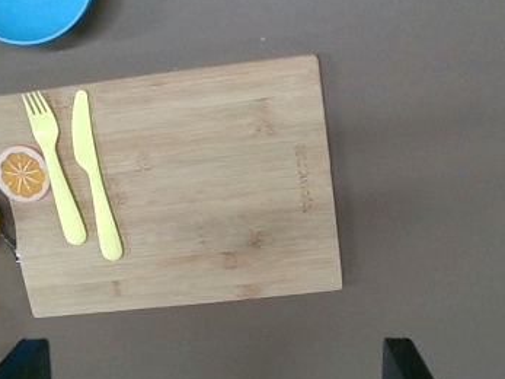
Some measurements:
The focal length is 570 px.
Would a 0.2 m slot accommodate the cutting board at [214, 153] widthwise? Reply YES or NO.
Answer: NO.
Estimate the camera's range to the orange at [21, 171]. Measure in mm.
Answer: About 561 mm.
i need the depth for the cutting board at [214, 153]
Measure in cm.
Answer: About 55 cm.
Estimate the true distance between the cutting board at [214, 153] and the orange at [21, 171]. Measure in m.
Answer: About 0.20 m.
